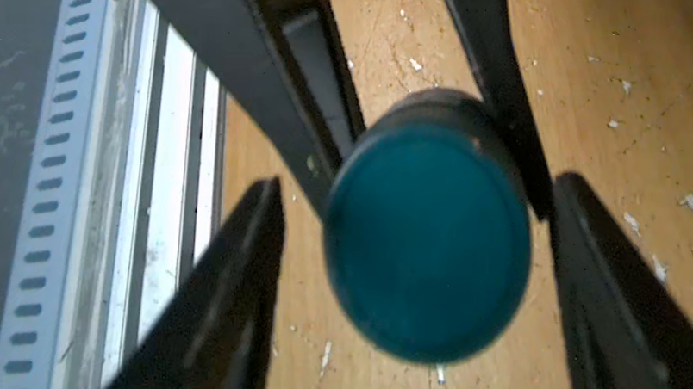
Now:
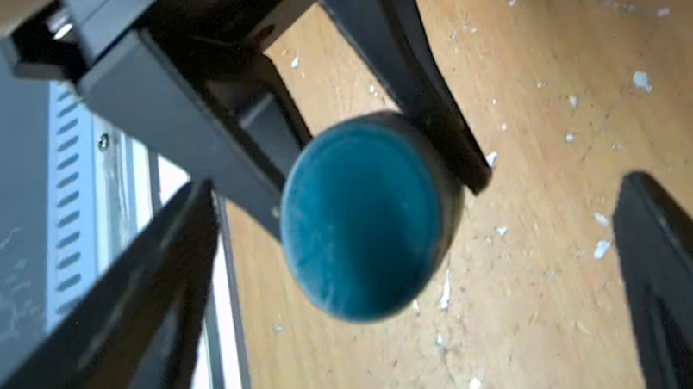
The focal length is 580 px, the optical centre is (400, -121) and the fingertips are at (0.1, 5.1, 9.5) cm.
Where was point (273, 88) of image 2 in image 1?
[320, 5]
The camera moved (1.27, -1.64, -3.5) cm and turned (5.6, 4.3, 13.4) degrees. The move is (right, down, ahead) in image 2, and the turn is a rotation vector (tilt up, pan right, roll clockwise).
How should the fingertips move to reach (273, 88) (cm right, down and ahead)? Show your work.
Match in image 1: (320, 5)
Lens distortion: small, but non-square pixels can throw off triangulation
Depth by eye ≈ 17.1 cm
Right of the camera ≈ -3.7 cm
Down from the camera ≈ 5.8 cm
Offset = (right, down, depth) - fingertips = (-3.7, 5.8, 17.1) - (0.1, 5.1, 9.5) = (-3.8, 0.7, 7.6) cm
Would closing now pinch that exact spot? no
